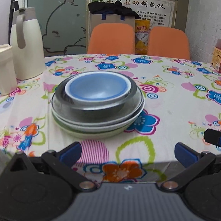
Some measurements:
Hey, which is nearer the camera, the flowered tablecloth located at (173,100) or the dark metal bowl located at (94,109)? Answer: The dark metal bowl is nearer the lens.
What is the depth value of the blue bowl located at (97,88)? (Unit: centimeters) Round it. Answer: About 27 centimeters.
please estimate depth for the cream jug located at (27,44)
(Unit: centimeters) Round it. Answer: It's about 38 centimeters away.
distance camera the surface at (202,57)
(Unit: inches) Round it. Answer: Maybe 39 inches.
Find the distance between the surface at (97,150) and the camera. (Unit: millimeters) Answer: Roughly 207 millimeters.
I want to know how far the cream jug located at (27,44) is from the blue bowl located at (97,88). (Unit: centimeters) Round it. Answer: About 32 centimeters.
